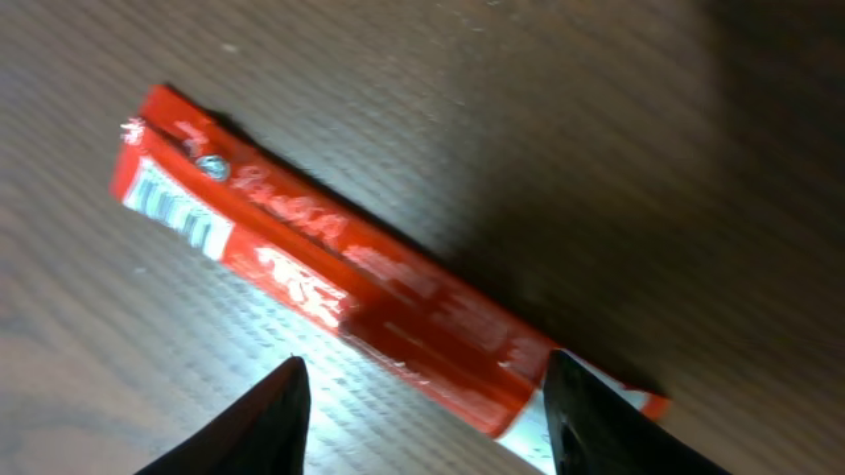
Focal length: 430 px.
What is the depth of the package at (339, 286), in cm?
11.0
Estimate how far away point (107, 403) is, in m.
0.14
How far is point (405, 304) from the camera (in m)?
0.10
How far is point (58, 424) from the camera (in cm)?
14.3
